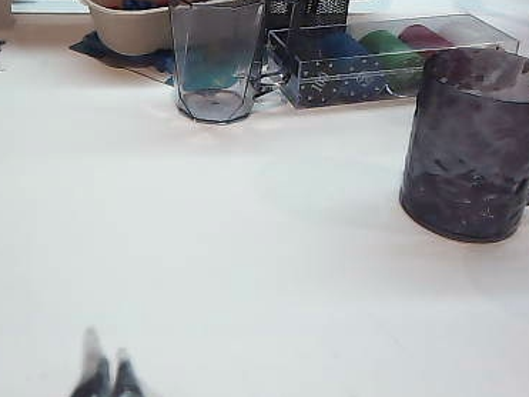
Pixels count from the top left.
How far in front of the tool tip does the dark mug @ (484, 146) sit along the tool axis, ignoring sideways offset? 24.7 cm.
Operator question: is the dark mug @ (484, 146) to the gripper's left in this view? No.
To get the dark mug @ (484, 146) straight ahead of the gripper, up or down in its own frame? Down.
